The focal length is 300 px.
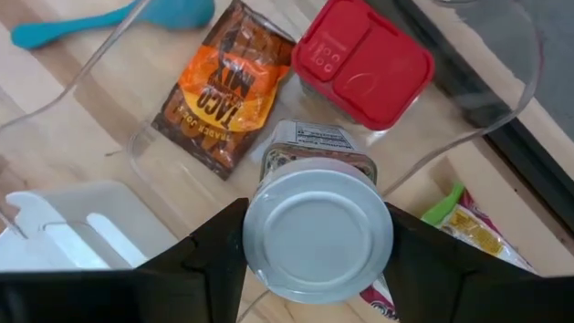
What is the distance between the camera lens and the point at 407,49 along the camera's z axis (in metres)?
0.146

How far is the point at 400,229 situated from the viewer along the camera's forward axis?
0.272 feet

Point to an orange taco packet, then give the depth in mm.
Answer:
(225, 84), 228 mm

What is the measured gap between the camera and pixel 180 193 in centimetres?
26.2

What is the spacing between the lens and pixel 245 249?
0.089m

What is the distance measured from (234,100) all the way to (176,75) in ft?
0.190

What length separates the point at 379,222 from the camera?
0.085 metres

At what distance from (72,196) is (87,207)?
1.2 cm

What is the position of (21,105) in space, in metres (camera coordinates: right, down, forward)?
(-0.241, -0.051, 0.266)

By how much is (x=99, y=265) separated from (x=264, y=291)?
137 mm

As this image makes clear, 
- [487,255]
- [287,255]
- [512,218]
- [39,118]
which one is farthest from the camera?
[39,118]

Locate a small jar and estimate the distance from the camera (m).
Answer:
(318,236), 0.085 m

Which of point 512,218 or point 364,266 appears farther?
point 512,218

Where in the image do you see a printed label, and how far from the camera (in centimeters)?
(315, 141), 12.0 centimeters

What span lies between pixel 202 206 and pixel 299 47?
0.168 metres

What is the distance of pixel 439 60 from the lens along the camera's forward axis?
20.9cm

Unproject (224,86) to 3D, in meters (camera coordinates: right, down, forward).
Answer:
(-0.048, -0.058, 0.229)

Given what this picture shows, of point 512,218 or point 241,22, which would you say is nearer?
point 241,22

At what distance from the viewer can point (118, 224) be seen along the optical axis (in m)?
0.218

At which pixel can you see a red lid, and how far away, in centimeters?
[364,60], 14.8 centimeters

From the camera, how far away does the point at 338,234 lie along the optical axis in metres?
0.085
